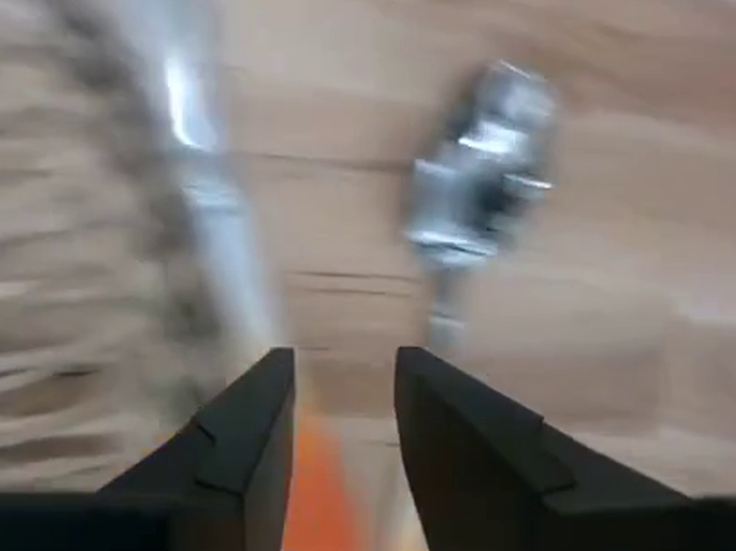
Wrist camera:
Pixel (x=594, y=468) appears at a camera distance of 6.6 cm.
Pixel (x=143, y=387) is at a depth of 14.4 cm.
Pixel (x=132, y=255) has a depth from the camera of 14.1 cm.
The camera sees pixel (x=630, y=456) at a depth of 19.1 cm.
The distance from the camera to pixel (x=460, y=365) is 17.4 cm.
Pixel (x=456, y=326) is at a depth of 17.2 cm.
The photo places pixel (x=572, y=425) at a depth of 18.5 cm.
